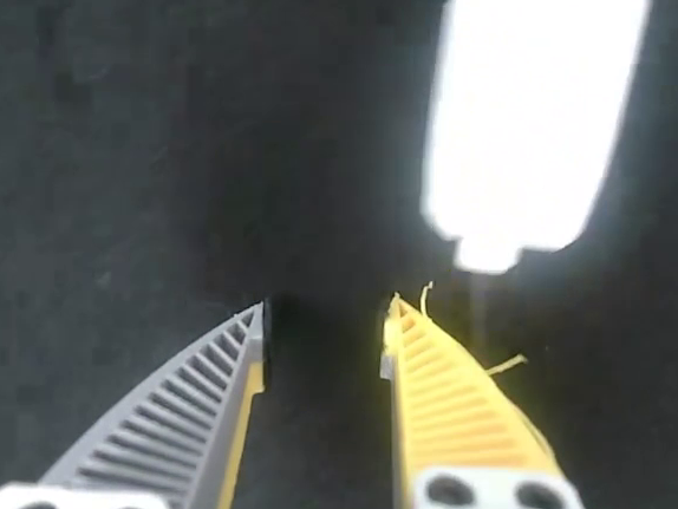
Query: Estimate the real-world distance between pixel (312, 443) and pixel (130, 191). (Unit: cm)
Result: Approximately 7.4 cm.
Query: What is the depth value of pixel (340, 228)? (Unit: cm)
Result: Approximately 12.3 cm.
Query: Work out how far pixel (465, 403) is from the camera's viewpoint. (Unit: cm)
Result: Approximately 9.4 cm.
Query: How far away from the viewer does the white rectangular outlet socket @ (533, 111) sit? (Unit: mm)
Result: Approximately 121 mm.
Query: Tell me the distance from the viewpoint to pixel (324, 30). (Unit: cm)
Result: Approximately 11.5 cm.
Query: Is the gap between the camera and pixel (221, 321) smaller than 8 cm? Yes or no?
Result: No.
